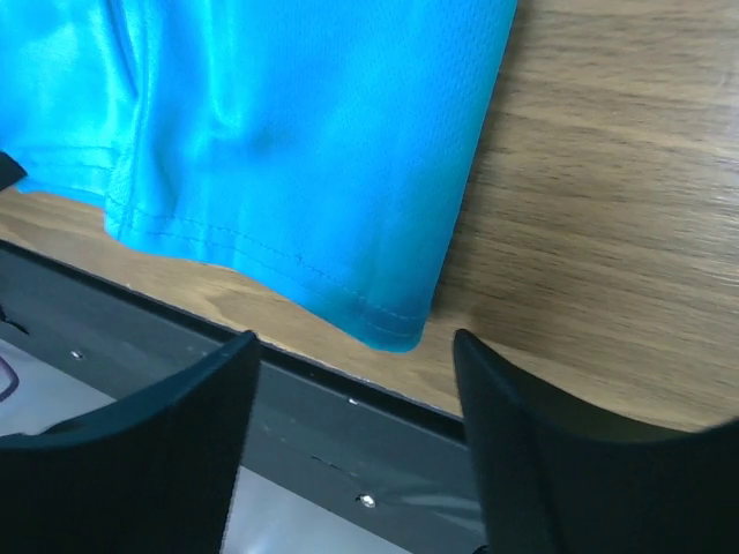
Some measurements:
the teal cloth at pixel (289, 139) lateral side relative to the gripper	left
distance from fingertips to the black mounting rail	4.4 inches
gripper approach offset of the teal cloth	1.4 inches
